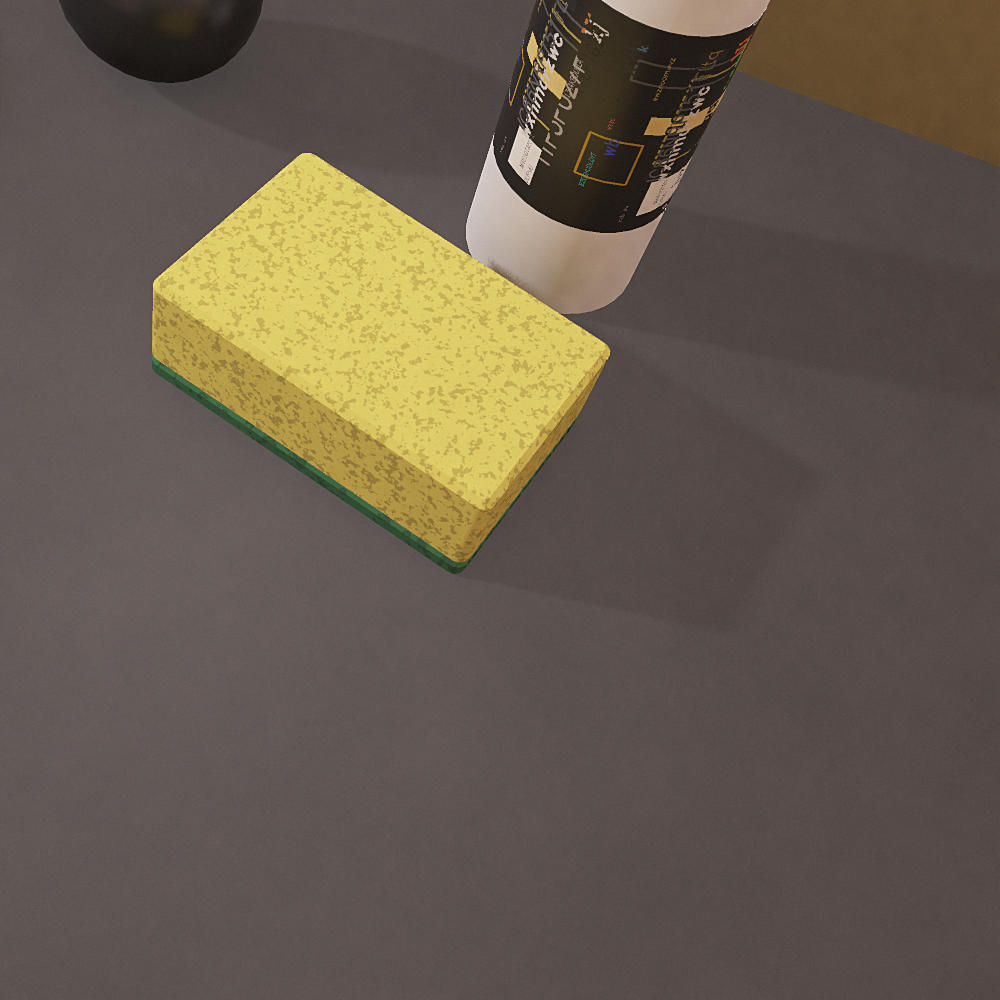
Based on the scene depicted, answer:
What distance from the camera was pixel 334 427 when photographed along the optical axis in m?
0.340

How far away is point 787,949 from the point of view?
33.0 centimetres

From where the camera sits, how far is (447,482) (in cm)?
33.1

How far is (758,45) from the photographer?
19.69 inches

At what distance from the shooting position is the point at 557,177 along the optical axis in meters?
0.374

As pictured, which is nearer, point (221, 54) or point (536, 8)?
point (536, 8)

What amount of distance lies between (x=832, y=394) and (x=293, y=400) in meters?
0.193

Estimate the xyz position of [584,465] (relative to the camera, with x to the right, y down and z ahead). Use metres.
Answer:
(0.026, -0.011, 0.393)

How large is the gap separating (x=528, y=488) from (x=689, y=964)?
5.59 inches

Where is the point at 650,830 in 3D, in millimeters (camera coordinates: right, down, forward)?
(40, 88, 337)

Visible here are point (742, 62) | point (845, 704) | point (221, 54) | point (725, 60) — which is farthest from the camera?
point (742, 62)

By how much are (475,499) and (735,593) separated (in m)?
0.098

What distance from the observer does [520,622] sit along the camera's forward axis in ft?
1.181

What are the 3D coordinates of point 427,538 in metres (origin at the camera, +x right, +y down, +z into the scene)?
(-0.020, 0.011, 0.355)

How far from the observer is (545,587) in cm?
36.8

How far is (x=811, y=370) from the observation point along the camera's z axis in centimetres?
43.7

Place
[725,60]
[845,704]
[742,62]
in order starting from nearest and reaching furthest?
[725,60] < [845,704] < [742,62]

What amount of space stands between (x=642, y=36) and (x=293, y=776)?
210 millimetres

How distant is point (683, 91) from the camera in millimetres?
345

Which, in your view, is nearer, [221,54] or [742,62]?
[221,54]

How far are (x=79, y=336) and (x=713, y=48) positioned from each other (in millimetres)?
197

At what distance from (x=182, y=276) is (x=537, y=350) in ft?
0.327

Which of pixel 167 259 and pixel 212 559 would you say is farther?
pixel 167 259
